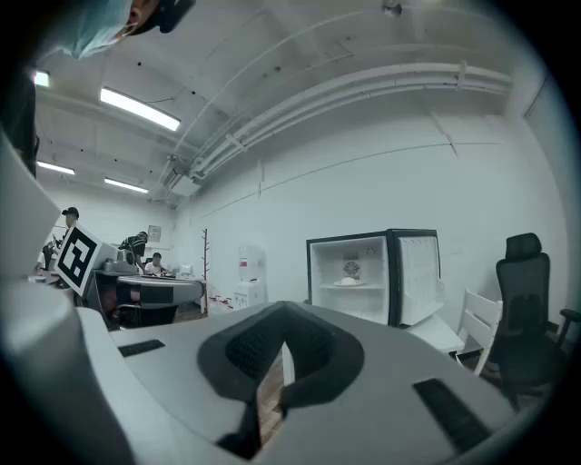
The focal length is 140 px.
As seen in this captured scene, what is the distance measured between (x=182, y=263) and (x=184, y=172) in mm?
2334

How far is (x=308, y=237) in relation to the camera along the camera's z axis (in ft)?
4.72

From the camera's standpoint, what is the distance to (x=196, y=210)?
9.896 feet

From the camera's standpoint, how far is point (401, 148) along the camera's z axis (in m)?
1.01

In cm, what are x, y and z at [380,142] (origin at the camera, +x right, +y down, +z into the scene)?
(99.2, -95.8, 112.7)

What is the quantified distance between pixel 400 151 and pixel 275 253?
1.77 metres

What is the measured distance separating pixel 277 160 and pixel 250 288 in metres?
1.73

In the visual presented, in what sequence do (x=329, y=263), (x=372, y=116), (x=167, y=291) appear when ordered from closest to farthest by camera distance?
1. (x=167, y=291)
2. (x=329, y=263)
3. (x=372, y=116)

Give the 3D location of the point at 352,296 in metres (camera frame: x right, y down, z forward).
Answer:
(0.400, 0.389, 0.746)

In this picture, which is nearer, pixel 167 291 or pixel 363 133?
pixel 167 291

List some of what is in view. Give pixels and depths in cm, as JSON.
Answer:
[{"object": "fridge", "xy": [362, 272], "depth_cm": 74.2}]

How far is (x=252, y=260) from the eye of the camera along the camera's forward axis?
160.2 cm

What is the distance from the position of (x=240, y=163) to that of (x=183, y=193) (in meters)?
1.85

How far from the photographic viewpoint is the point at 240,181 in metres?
2.20

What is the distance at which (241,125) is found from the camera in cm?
154.8

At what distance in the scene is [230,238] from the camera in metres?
2.11

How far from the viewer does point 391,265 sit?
0.49 m

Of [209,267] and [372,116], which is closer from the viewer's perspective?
[372,116]
